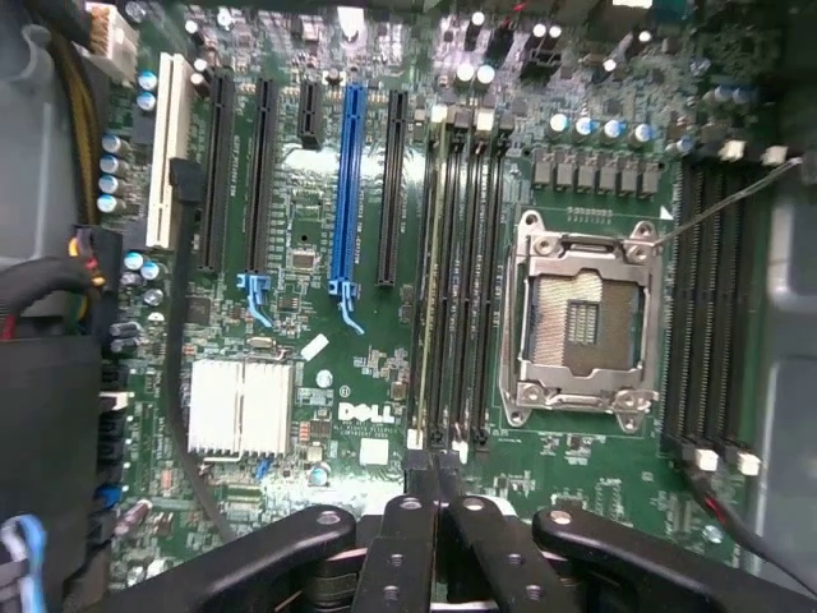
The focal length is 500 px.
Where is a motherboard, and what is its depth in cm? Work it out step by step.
Pixel: (443, 197)
Opposite edges: (122, 295), (761, 293)
Span in the image = sqrt((761 - 122)^2 + (295 - 293)^2) = 639 px
Actual span: about 30.9 cm
Depth = focal length * actual span / span in the image = 500 * 30.9 / 639 = 24.2 cm
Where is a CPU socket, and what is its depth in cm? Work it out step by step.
Pixel: (580, 319)
Opposite edges: (577, 410), (586, 235)
Span in the image = sqrt((586 - 577)^2 + (410 - 235)^2) = 175 px
Actual span: about 8.3 cm
Depth = focal length * actual span / span in the image = 500 * 8.3 / 175 = 23.7 cm
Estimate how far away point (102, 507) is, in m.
0.225
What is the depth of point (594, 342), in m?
0.240
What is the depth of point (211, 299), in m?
0.236
